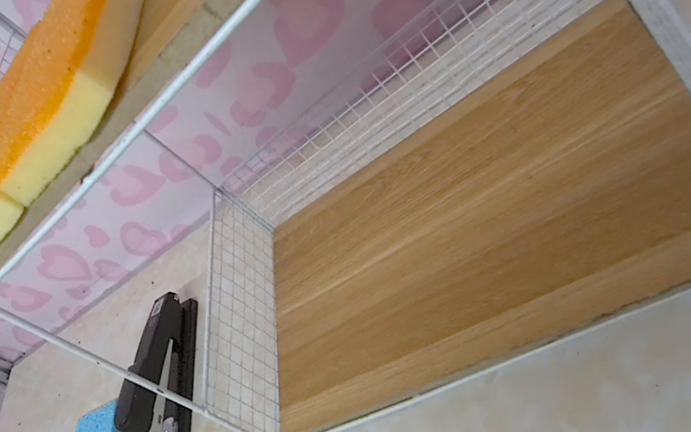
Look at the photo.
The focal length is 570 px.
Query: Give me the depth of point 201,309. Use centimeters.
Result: roughly 55.5 centimetres
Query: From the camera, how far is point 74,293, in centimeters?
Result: roughly 74.8 centimetres
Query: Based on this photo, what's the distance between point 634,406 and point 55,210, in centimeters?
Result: roughly 28.0 centimetres
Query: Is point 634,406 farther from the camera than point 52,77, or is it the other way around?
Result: point 634,406
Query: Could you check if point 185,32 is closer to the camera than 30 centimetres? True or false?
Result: true
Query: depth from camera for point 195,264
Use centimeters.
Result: roughly 59.8 centimetres
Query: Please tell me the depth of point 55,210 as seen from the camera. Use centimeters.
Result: roughly 22.6 centimetres
